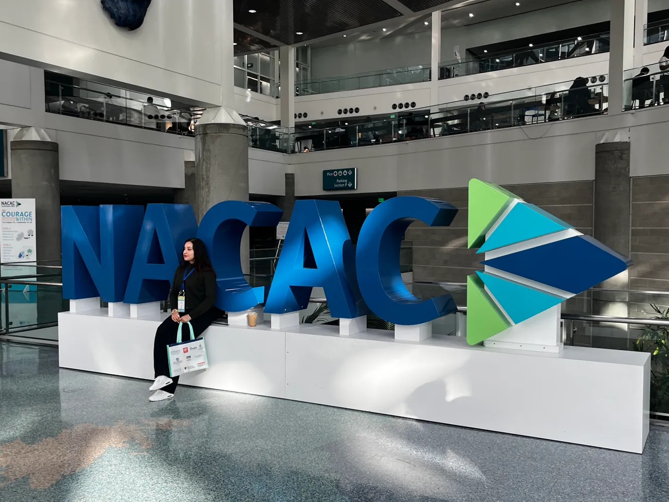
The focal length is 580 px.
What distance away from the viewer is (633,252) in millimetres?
12233

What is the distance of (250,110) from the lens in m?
25.9

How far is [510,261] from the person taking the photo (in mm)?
4454

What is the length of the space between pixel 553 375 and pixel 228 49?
1048 centimetres

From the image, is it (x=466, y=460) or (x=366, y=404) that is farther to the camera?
(x=366, y=404)

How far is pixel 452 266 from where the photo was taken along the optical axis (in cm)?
1543

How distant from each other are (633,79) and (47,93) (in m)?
12.9

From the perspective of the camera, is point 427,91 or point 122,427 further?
point 427,91

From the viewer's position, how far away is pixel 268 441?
4.29 m

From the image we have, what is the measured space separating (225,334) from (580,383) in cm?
321

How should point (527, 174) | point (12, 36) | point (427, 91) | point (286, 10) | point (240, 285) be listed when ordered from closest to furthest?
point (240, 285) → point (12, 36) → point (527, 174) → point (286, 10) → point (427, 91)

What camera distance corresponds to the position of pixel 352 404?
504 centimetres

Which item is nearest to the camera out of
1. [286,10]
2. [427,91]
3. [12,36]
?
[12,36]

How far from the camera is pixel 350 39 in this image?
29075 mm

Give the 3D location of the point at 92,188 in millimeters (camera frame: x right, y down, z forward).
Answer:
(-7005, -1817, 16688)

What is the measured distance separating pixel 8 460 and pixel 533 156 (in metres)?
12.7

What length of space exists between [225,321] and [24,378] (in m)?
2.22

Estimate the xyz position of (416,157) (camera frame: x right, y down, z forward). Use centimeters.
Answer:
(230, -262, 1616)

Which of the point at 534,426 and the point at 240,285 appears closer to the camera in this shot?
the point at 534,426

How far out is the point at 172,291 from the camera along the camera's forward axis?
5.71 meters

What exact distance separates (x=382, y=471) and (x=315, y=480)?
0.45 meters

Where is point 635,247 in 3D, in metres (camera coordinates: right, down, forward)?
(6.32, -0.08, 12.18)

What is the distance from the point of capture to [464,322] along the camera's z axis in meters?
5.40
